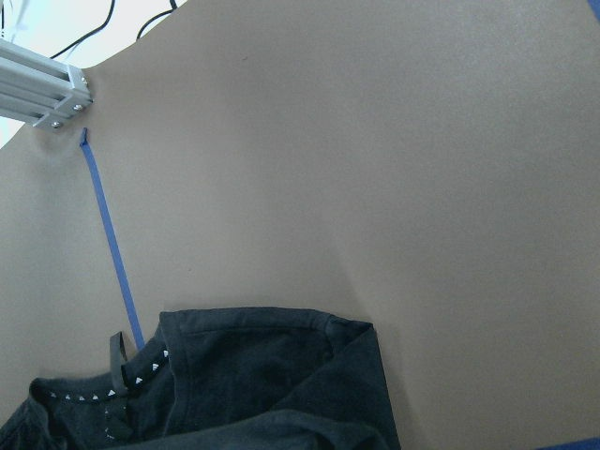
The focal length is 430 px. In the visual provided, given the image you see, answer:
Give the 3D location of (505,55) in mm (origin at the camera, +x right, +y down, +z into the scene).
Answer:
(124, -102, 263)

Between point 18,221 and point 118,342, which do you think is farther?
point 18,221

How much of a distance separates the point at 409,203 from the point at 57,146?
13.96 inches

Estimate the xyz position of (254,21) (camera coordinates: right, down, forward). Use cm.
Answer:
(-3.7, -16.0, 34.2)

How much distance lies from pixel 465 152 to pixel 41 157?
408mm

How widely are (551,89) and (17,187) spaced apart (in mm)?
496

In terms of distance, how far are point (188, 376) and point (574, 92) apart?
1.077 ft

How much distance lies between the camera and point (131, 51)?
15.60 inches

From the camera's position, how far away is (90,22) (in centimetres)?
58.5

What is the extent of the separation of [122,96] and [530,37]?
33.2cm

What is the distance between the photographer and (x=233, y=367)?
0.328 m

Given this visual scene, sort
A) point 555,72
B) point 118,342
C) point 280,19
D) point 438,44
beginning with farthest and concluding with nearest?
point 118,342
point 280,19
point 438,44
point 555,72

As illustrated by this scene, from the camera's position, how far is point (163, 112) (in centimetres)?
37.8

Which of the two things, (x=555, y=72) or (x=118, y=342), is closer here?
(x=555, y=72)

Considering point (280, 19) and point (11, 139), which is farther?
point (11, 139)

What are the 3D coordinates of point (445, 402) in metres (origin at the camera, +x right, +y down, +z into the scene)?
(0.089, 0.111, 0.268)

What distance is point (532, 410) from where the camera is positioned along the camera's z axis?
248 mm

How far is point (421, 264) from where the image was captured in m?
0.279

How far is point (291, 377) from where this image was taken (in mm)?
309

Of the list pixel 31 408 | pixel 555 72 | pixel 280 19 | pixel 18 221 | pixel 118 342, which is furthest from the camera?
pixel 18 221

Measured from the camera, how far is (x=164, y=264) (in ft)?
1.208

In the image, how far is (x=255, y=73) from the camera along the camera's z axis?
340 mm

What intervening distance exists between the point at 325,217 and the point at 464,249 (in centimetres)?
9.5
